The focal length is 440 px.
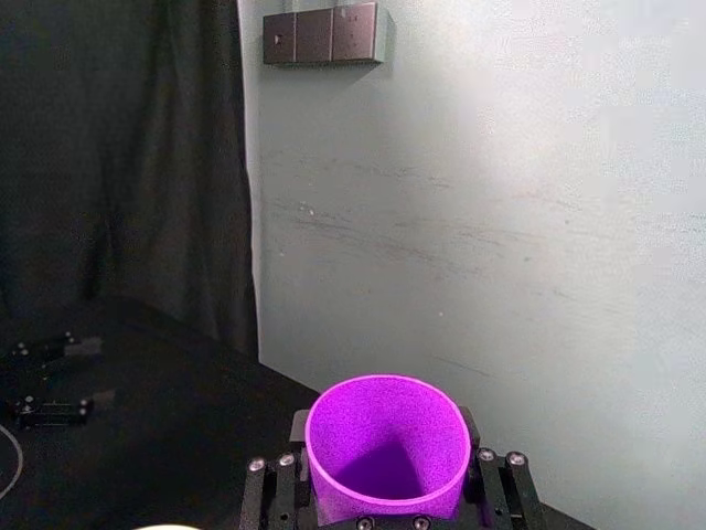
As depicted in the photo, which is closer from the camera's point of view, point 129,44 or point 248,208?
point 129,44

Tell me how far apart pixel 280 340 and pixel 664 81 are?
34.82 inches

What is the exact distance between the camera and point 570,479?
2.391 ft

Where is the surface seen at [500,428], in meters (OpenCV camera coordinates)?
(0.268, 0.296, 0.783)

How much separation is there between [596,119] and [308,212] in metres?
0.56

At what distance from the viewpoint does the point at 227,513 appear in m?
0.42

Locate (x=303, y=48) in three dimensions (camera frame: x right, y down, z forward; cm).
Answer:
(-9.1, -40.9, 81.2)

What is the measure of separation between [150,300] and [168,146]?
332mm

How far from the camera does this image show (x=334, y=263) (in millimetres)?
920

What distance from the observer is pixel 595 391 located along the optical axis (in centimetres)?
67.4

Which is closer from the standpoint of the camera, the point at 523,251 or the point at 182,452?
the point at 182,452

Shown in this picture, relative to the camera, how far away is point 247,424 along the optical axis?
53.8 centimetres

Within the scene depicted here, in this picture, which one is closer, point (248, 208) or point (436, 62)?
point (436, 62)

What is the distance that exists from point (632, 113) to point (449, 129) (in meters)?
0.26

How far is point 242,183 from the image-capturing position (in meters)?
0.96

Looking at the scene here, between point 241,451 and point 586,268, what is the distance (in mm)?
541

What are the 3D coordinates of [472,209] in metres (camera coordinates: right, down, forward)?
(0.201, -0.094, 0.725)

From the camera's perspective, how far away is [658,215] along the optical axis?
57.9 cm

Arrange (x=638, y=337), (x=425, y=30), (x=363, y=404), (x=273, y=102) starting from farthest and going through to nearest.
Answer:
(x=273, y=102) > (x=425, y=30) > (x=638, y=337) > (x=363, y=404)

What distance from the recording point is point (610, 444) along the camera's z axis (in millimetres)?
679

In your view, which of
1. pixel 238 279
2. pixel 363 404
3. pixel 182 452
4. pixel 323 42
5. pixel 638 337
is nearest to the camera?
pixel 363 404

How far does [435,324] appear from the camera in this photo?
0.81m

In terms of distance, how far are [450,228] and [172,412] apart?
515 millimetres
